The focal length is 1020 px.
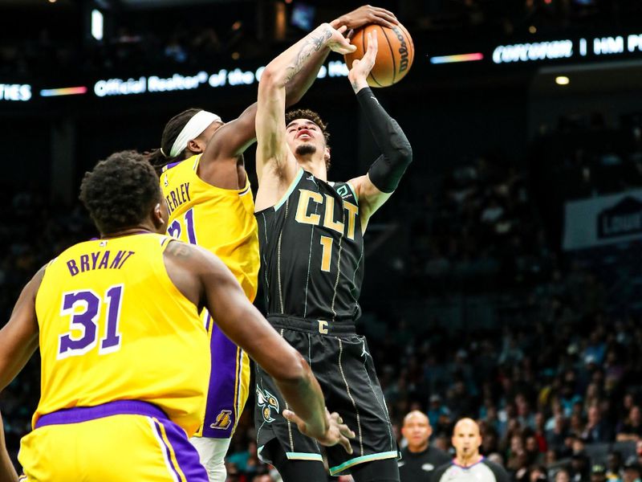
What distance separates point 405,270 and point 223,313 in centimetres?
1674

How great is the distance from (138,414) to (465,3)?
1835 centimetres

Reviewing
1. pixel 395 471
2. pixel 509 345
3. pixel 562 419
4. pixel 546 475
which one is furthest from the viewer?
pixel 509 345

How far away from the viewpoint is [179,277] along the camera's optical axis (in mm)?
3184

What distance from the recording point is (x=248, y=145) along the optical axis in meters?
5.15

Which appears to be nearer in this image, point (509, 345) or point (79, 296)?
point (79, 296)

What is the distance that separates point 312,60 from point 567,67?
1553 centimetres

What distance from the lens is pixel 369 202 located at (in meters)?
5.26

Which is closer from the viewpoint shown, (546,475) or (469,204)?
(546,475)

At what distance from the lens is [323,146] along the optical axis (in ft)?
17.7

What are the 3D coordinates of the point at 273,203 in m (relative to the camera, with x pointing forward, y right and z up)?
(5.10, -0.24, 0.19)

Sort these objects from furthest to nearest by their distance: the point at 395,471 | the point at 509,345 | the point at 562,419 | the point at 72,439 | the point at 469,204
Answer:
the point at 469,204
the point at 509,345
the point at 562,419
the point at 395,471
the point at 72,439

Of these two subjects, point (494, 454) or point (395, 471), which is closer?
point (395, 471)

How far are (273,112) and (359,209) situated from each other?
740 millimetres

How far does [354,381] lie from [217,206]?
1140 millimetres

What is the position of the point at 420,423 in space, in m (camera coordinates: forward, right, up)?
(9.12, 0.89, -1.64)

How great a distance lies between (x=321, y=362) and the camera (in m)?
4.78

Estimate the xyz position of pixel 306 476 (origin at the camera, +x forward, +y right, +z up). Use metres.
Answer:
(4.63, -0.07, -1.07)

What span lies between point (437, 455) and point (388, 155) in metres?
4.95

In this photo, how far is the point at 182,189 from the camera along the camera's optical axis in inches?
207

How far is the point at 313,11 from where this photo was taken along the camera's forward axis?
878 inches

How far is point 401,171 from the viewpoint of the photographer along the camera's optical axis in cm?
522

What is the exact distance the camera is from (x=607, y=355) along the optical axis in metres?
14.4
